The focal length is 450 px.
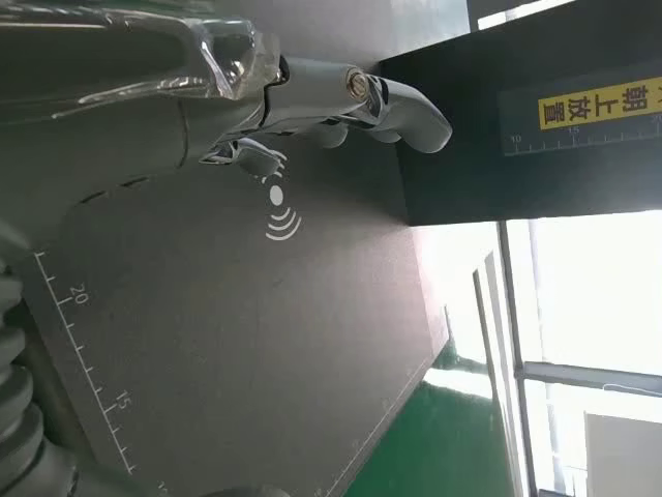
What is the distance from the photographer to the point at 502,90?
338 mm

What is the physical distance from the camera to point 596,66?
11.72 inches

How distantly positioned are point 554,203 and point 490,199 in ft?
0.16

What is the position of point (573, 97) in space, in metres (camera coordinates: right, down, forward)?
(0.170, -0.105, 0.311)

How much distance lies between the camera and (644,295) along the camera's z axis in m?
2.50

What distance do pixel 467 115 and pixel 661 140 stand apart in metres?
0.13

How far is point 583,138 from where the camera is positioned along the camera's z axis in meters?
0.32

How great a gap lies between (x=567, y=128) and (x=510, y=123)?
0.132 ft

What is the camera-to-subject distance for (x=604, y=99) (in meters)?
0.30

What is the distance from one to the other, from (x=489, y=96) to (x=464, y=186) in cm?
7.4

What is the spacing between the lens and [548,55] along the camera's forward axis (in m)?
0.31

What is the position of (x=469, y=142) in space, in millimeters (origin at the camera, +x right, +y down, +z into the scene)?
(112, -86, 364)

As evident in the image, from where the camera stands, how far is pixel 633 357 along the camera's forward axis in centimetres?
260.5

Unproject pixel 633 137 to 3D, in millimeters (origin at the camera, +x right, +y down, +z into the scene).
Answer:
(203, -75, 299)

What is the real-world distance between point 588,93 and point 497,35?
7.7cm

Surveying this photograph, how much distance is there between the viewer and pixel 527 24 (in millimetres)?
313

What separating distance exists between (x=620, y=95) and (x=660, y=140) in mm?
39

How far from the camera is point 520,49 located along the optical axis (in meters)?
0.32
